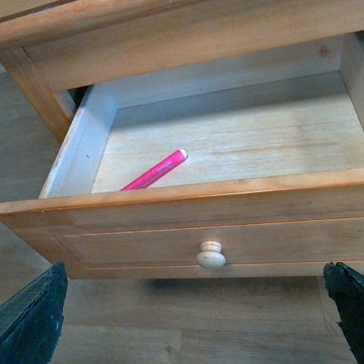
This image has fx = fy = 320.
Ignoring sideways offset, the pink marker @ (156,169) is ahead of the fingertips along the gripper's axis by 28.6 cm.
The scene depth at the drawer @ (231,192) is 22.1 cm.
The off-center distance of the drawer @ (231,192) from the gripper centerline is 3.6 cm to the right.
